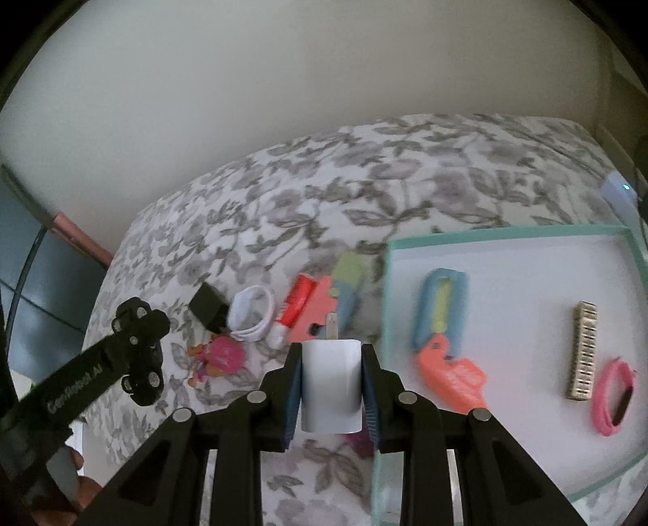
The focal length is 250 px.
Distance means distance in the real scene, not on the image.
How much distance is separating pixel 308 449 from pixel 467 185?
0.306 meters

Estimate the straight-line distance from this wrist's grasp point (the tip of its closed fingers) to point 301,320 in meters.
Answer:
0.088

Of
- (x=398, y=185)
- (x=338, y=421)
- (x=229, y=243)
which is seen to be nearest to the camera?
(x=338, y=421)

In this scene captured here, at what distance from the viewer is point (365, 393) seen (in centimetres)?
9.5

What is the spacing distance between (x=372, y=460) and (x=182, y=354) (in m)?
0.257

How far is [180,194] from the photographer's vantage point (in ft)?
1.738

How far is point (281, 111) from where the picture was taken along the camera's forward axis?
396 mm

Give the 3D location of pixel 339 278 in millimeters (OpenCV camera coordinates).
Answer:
(10, -6, 226)

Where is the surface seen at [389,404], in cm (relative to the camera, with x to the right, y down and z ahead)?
(2.0, 4.0, 7.5)

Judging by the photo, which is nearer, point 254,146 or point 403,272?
point 403,272

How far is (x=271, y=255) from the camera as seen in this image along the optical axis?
29.0 cm

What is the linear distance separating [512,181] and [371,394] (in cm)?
28.1

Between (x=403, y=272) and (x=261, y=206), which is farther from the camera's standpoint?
(x=261, y=206)

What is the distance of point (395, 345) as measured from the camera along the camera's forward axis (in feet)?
0.622

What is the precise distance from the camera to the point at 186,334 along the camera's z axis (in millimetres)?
288

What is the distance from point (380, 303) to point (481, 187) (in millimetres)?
174

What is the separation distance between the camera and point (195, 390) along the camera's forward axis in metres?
0.243

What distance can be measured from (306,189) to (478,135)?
0.874 ft

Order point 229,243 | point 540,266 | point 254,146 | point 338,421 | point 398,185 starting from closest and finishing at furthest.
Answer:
1. point 338,421
2. point 540,266
3. point 398,185
4. point 229,243
5. point 254,146

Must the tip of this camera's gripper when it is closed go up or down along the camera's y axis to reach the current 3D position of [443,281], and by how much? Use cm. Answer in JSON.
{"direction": "up", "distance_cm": 4.0}

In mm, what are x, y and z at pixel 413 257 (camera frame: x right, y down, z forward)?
(76, -25, 213)

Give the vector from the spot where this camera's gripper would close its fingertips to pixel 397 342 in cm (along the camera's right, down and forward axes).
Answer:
(5.4, 0.9, 6.0)

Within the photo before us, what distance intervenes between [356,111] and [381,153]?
16.0 centimetres

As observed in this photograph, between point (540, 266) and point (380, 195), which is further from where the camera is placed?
point (380, 195)

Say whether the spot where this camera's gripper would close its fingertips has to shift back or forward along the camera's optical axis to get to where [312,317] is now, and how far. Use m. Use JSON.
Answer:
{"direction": "forward", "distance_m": 0.082}

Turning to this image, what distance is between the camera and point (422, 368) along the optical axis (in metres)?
0.157

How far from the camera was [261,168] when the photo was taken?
1.339 ft
